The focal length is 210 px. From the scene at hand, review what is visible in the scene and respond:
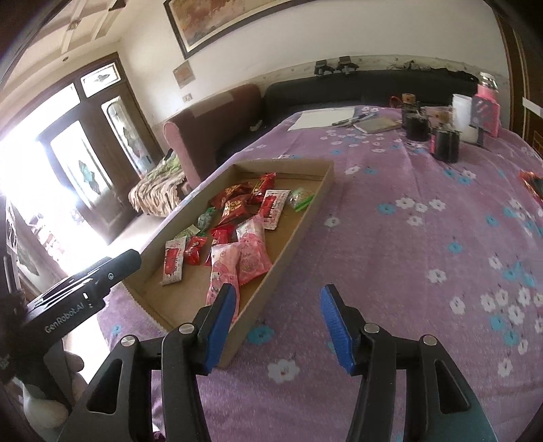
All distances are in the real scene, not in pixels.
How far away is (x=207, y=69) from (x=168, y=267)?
232.1 cm

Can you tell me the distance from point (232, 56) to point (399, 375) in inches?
90.34

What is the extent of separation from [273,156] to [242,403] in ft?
1.404

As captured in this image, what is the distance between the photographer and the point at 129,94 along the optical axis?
2.009m

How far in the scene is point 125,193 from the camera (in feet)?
7.827

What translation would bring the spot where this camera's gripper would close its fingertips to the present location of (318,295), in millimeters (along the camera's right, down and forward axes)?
(37, 20, 57)

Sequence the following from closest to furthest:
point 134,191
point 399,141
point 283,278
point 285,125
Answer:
1. point 283,278
2. point 399,141
3. point 285,125
4. point 134,191

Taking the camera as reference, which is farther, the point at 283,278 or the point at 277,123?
the point at 277,123

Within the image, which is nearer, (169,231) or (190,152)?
(169,231)

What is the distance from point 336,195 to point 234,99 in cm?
155.1

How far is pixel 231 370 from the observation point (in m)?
0.151

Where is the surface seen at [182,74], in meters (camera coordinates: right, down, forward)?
(-1.111, -1.868, 1.735)

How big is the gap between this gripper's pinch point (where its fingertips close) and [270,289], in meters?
0.063

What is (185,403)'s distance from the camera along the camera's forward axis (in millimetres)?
40

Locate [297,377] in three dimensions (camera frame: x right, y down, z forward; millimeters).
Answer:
(16, 113, 136)

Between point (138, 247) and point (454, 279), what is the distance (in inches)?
94.12

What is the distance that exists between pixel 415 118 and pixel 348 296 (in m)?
0.393

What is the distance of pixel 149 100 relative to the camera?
2160 millimetres

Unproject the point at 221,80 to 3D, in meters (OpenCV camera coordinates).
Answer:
(-0.579, -1.584, 1.684)

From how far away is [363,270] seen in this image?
0.623 feet

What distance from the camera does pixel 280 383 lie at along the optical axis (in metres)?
0.136

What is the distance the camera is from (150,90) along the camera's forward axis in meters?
2.021

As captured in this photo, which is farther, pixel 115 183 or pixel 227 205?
pixel 115 183

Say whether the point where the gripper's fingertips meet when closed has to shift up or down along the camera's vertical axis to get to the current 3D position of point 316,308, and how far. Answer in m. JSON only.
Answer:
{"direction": "down", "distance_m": 0.030}

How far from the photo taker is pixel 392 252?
192 mm

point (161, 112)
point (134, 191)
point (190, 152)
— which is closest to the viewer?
point (190, 152)

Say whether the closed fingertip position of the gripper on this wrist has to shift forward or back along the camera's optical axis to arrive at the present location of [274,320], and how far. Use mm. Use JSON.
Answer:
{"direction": "forward", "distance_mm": 50}
